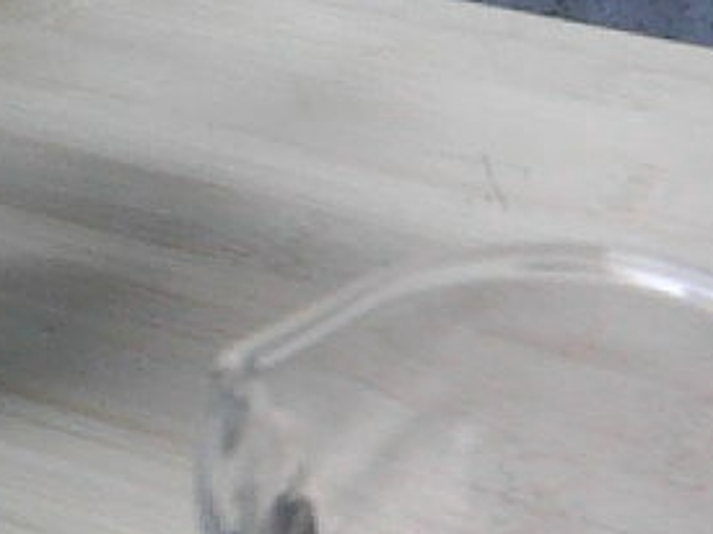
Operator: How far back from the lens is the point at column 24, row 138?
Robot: 26 centimetres
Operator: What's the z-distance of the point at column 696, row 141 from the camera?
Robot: 25 centimetres
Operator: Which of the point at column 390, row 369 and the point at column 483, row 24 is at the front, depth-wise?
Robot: the point at column 390, row 369
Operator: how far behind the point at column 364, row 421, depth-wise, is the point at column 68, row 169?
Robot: 13 centimetres
